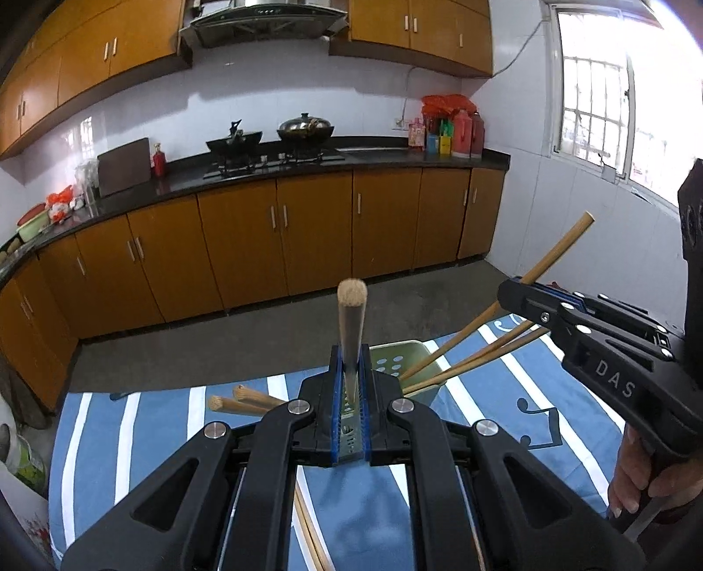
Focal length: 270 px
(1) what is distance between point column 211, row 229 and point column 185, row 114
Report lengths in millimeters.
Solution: About 863 mm
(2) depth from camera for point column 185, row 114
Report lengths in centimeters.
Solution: About 118.8 cm
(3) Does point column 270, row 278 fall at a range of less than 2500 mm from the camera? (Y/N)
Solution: Y
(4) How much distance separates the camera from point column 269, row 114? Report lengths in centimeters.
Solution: About 140.5 cm
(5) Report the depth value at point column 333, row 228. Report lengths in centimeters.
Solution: About 139.1 cm
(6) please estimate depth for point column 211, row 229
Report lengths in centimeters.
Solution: About 114.5 cm
